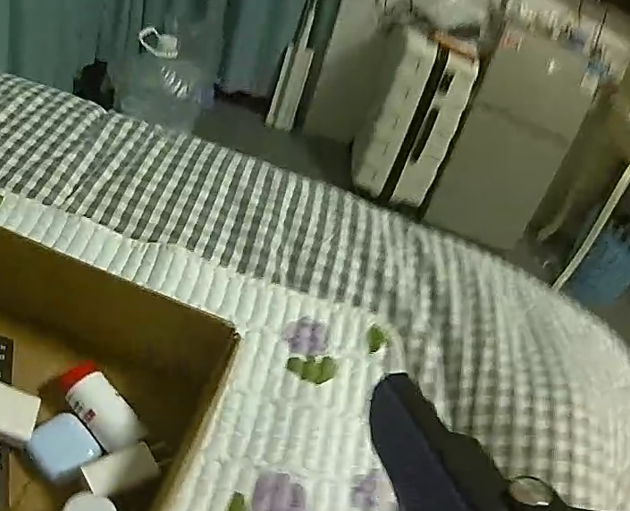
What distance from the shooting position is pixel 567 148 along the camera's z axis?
179.7 centimetres

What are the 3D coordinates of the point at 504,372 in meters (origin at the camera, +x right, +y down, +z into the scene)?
(0.184, 0.110, 0.496)

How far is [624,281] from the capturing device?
6.492 feet

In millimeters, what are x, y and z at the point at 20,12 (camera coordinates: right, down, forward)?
(-890, -768, 1423)

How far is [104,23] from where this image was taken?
2067 millimetres

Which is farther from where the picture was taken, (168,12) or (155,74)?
(168,12)

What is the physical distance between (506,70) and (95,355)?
64.06 inches

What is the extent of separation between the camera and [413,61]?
1664 mm

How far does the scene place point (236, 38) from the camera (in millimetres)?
2137

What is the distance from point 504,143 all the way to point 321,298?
58.23 inches

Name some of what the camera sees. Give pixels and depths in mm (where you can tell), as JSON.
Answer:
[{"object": "red-capped white bottle", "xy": [96, 402], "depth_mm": 374}, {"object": "water jug", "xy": [167, 80]}, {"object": "open cardboard box", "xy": [180, 411]}, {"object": "light blue adapter", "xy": [60, 447], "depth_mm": 353}]

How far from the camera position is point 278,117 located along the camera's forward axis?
2.292m

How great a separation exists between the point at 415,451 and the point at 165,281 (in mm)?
423

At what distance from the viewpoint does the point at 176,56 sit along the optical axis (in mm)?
1575

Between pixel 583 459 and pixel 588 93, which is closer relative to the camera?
pixel 583 459

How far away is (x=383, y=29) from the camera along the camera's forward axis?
203.4cm

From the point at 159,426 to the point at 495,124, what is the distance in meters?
1.653

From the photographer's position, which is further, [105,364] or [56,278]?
[105,364]
